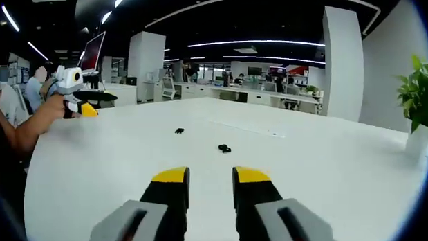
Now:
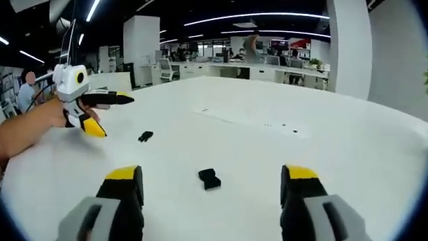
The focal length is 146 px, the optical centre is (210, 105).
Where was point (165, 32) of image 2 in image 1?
[169, 51]
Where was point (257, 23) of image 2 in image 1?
[258, 49]
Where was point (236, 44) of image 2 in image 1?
[236, 69]
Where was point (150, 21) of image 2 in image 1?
[156, 39]
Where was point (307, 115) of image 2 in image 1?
[286, 127]
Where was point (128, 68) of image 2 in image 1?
[131, 82]
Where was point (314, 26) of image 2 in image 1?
[313, 54]
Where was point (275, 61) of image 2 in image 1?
[272, 88]
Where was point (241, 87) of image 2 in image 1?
[240, 107]
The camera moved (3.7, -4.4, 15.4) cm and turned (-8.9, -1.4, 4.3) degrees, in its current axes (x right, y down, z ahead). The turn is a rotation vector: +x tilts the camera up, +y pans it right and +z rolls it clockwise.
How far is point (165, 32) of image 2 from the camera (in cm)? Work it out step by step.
Same point in image 1: (169, 51)
Lens distortion: too large to triangulate
Depth by eye: about 488.2 cm
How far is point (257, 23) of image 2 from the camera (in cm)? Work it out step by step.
Same point in image 1: (258, 49)
Lens distortion: too large to triangulate
Depth by eye: about 452.6 cm
